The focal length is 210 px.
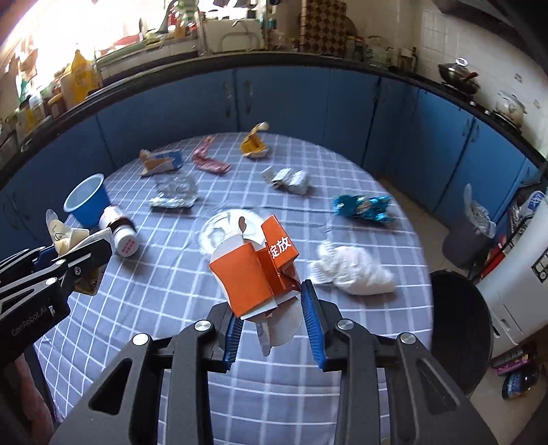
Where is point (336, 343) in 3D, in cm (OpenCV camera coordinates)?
(2.3, 4.1, 6.7)

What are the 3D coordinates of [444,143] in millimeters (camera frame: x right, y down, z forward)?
(990, -517, 833)

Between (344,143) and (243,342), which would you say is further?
(344,143)

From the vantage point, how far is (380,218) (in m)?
0.235

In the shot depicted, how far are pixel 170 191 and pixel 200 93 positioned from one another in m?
0.340

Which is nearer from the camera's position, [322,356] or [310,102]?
[322,356]

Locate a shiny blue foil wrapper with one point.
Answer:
(361,205)

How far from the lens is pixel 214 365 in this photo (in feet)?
0.205

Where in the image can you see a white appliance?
(524, 270)

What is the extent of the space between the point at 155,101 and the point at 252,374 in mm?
566

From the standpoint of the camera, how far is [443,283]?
0.916 ft

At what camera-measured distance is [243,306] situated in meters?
0.089

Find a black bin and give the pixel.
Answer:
(459,328)

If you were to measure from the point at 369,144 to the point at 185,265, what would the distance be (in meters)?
1.144

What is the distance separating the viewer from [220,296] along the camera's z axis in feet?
0.616

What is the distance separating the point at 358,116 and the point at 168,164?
872mm

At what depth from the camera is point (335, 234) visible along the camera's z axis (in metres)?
0.235

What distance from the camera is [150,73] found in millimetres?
331

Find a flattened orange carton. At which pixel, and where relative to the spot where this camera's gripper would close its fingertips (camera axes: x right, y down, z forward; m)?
(253, 274), offset (-0.010, -0.018, -0.035)

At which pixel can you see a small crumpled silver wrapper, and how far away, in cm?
(286, 180), 27.8 cm

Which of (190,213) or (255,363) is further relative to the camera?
(190,213)

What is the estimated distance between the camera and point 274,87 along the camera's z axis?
0.535 m
